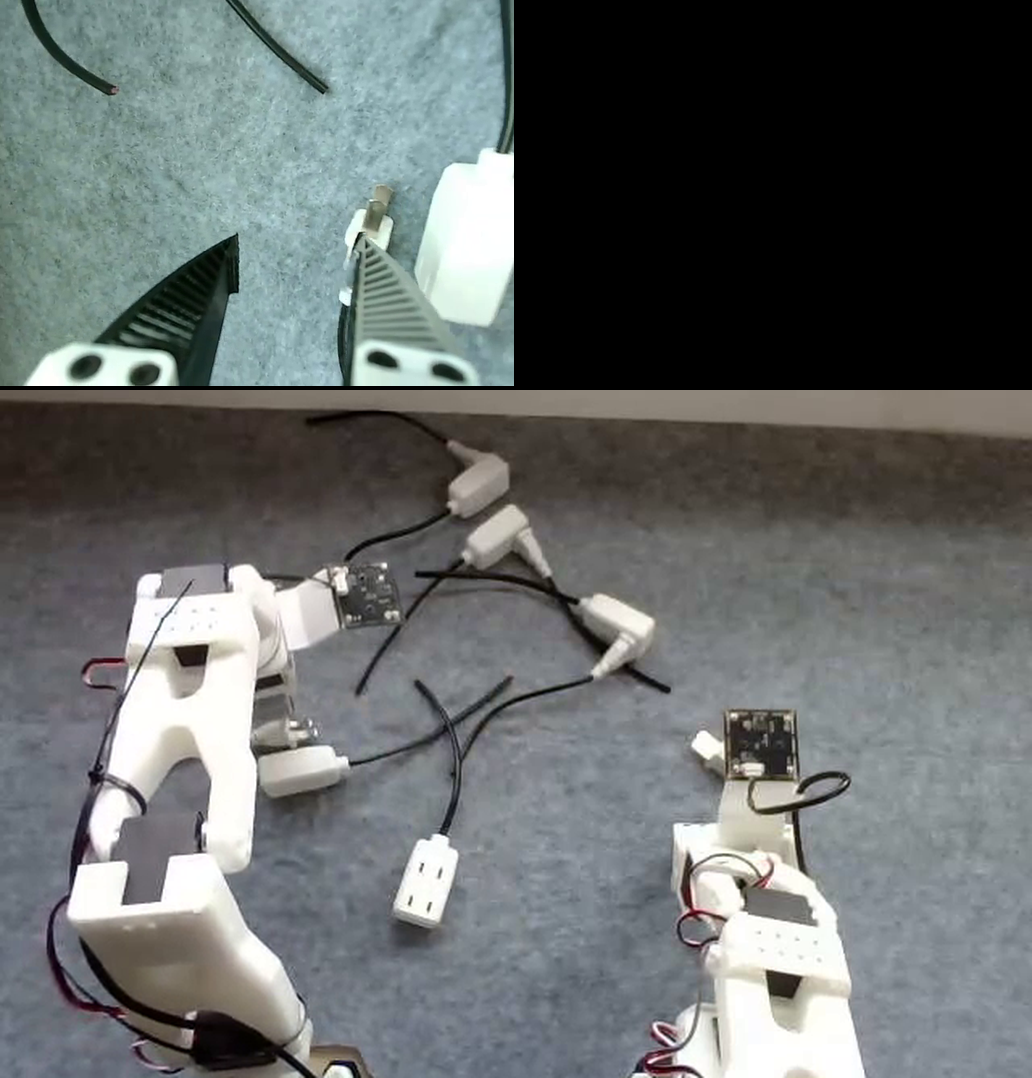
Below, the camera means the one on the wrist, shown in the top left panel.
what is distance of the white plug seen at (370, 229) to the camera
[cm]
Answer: From the lens, the white plug seen at (370, 229) is about 13.6cm away.
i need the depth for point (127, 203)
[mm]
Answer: Relative to the camera, point (127, 203) sits at a depth of 181mm.
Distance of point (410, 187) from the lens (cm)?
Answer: The camera sees point (410, 187) at a depth of 13.5cm.
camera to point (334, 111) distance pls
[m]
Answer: Point (334, 111) has a depth from the camera of 0.134m.
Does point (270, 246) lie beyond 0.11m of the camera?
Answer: Yes
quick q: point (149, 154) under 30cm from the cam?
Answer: Yes
